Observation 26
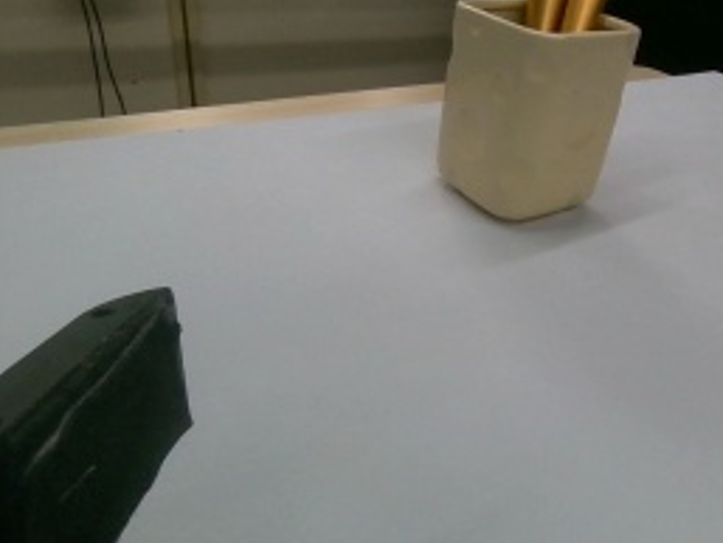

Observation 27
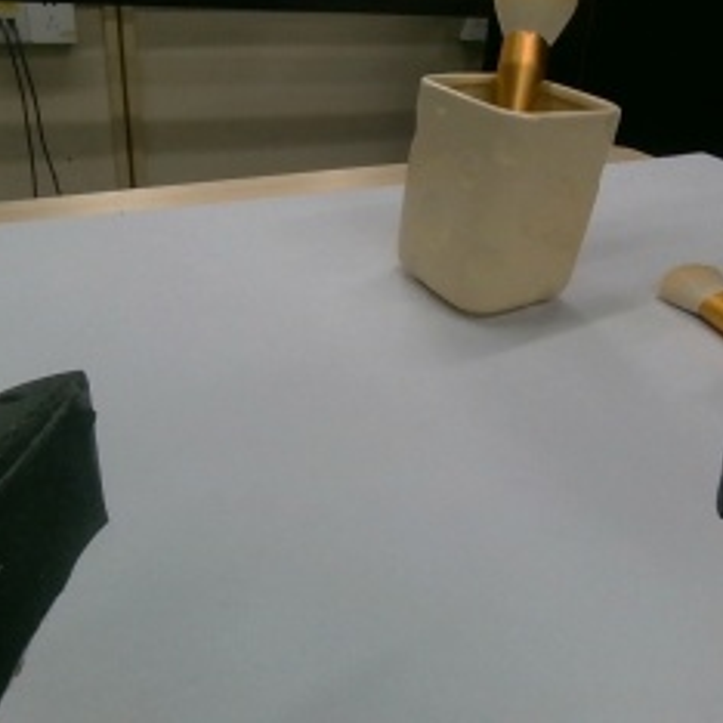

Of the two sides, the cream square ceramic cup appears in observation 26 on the right.
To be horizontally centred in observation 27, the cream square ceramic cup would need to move left.
